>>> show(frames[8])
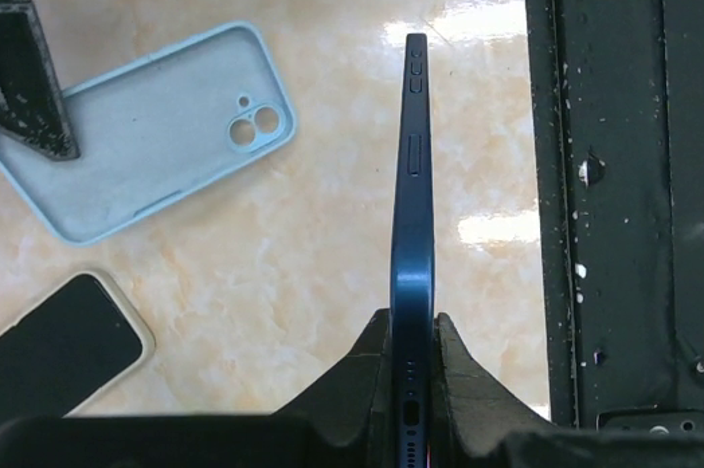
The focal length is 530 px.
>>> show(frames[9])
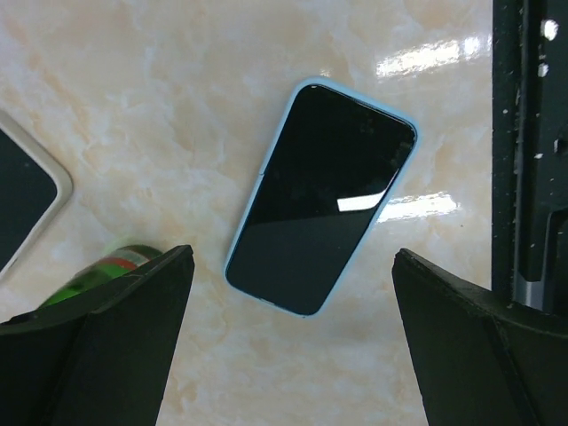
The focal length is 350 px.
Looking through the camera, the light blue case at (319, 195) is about 20.6 centimetres away.
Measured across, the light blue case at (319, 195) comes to 7.3 centimetres.
